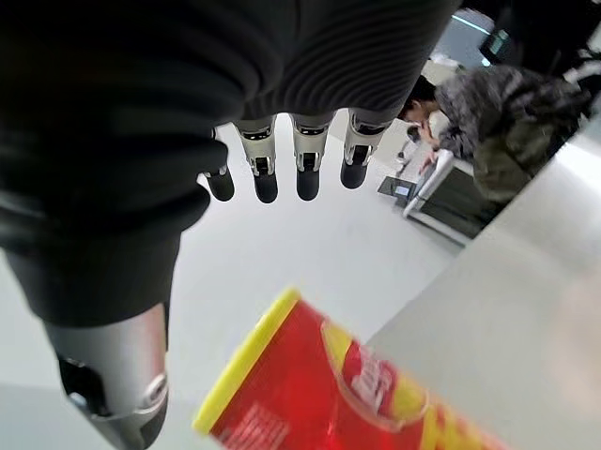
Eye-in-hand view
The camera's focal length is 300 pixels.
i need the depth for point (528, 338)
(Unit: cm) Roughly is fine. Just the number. 29
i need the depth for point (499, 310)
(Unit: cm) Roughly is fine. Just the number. 36
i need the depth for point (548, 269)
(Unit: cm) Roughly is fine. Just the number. 32
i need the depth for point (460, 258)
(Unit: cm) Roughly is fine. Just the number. 56
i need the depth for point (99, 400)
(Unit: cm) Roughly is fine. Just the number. 6
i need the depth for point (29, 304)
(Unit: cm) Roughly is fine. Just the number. 6
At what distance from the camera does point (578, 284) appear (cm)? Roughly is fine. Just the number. 27
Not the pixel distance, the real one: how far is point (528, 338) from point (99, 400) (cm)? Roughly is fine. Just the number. 37
